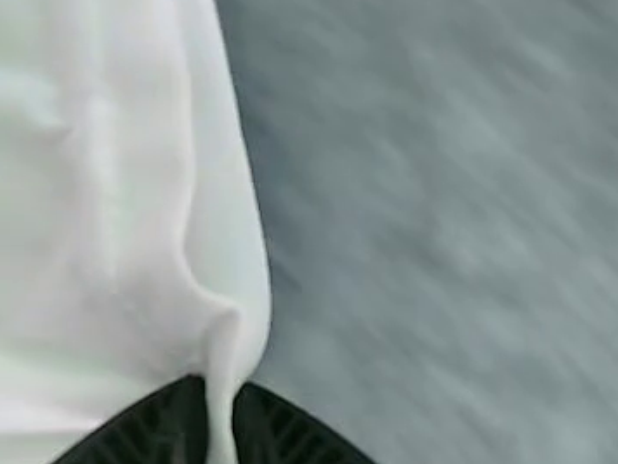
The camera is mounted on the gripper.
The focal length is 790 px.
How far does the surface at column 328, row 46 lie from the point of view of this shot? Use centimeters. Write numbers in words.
thirteen centimetres
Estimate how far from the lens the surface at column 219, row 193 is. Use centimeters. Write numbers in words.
twelve centimetres
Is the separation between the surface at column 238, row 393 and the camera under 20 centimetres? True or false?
true
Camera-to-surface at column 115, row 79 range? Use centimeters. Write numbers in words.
twelve centimetres
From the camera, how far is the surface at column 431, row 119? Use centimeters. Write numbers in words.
thirteen centimetres
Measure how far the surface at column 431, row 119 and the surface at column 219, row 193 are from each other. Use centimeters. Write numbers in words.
four centimetres
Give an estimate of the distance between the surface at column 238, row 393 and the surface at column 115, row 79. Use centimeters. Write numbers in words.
five centimetres
